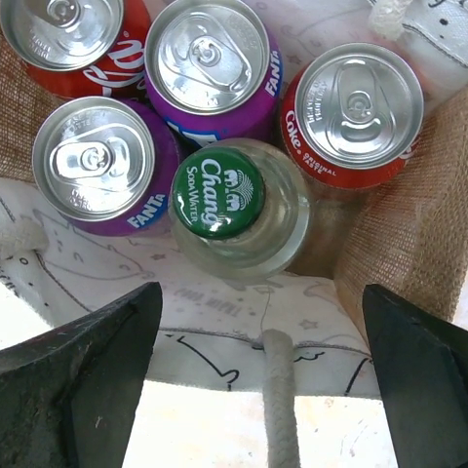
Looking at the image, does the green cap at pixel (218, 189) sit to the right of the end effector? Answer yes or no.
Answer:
no
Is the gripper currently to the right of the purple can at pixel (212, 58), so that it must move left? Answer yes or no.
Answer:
yes
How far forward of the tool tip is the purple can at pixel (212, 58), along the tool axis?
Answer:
3 inches
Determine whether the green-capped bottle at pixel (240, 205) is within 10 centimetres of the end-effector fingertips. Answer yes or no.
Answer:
yes
